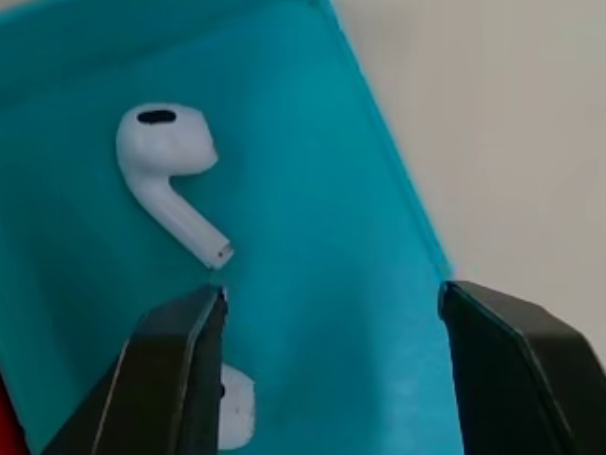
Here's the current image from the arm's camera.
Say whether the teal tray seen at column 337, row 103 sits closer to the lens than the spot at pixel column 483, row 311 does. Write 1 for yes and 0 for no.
0
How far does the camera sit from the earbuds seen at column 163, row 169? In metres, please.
About 0.139 m.
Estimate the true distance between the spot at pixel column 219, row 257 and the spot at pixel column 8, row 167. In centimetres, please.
Approximately 4.6 cm.
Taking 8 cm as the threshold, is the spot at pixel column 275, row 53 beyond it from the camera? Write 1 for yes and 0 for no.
1
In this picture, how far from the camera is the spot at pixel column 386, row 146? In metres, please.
I'd say 0.154 m.
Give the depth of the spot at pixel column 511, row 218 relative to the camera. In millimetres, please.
About 156 mm from the camera.
